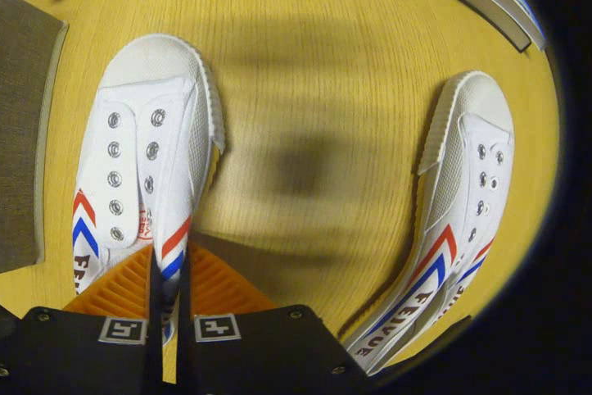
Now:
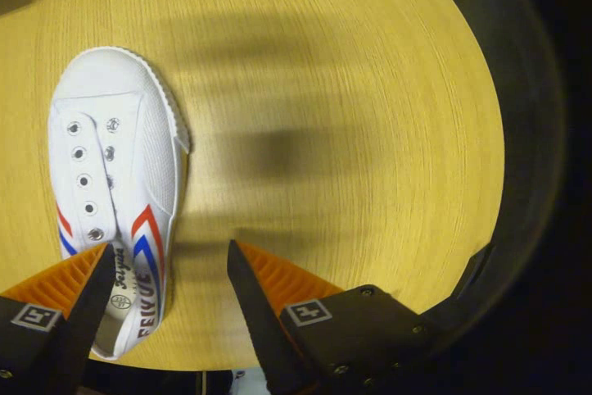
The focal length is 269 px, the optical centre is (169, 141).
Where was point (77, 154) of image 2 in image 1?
moved
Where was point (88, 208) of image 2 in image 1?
moved
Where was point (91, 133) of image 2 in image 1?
moved
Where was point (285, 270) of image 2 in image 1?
on the gripper
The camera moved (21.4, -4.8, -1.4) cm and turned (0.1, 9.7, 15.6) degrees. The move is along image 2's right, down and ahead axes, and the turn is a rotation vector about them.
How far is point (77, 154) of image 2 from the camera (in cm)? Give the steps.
Match in image 1: it moved, so can't triangulate
Depth by eye ≈ 15.8 cm
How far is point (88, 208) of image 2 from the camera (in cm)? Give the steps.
Match in image 1: it moved, so can't triangulate
Depth by eye ≈ 15.4 cm
